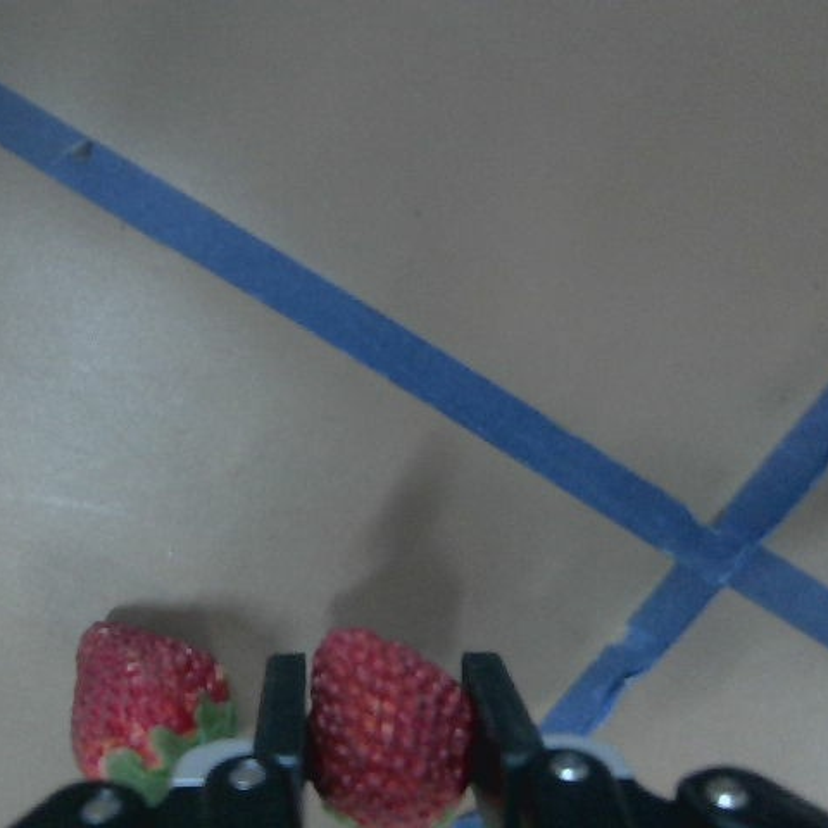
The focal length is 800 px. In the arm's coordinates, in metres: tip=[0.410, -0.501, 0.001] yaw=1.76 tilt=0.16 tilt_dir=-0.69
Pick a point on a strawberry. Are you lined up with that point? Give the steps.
Strawberry: pixel (392, 720)
Where the gripper would land: (385, 693)
Error right in the image ~ 0.003 m
Error up in the image ~ 0.018 m (as if seen from straight overhead; perspective puts the point's pixel below the landing spot)
Image right, in the arm's axes = (cos(yaw), sin(yaw)) = (cos(1.76), sin(1.76)) = (-0.188, 0.982)
Image up, in the arm's axes = (-sin(yaw), cos(yaw)) = (-0.982, -0.188)
Move = error right * image right + error up * image up = 0.003 * (-0.188, 0.982) + 0.018 * (-0.982, -0.188) = (-0.018, 0.000) m
New position = tip + move = (0.410, -0.501) + (-0.018, 0.000) = (0.392, -0.501) m
Length of the move = sqrt((-0.018)**2 + 0.000**2) = 0.018 m
Lined up (within 0.02 m)? 0.018 < 0.02, so yes
